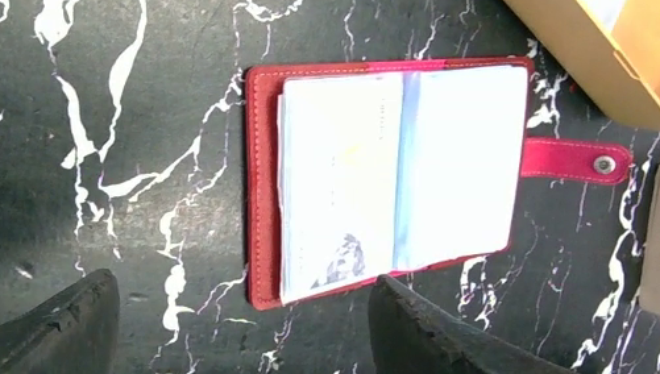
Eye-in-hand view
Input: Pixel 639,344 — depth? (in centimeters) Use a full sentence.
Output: Seen from the camera, pixel 639,344 lies at a depth of 44.6 cm.
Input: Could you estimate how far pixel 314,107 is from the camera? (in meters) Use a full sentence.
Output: From the viewpoint of this photo, pixel 314,107 is 0.234 m away.
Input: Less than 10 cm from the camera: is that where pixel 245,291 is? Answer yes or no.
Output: no
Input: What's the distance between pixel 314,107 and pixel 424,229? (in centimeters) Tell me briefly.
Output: Straight-line distance, pixel 314,107 to pixel 424,229: 9.0 cm.
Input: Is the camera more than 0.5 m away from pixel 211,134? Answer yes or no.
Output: no
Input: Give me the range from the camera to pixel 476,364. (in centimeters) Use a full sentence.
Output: The camera sees pixel 476,364 at a depth of 8.8 cm.
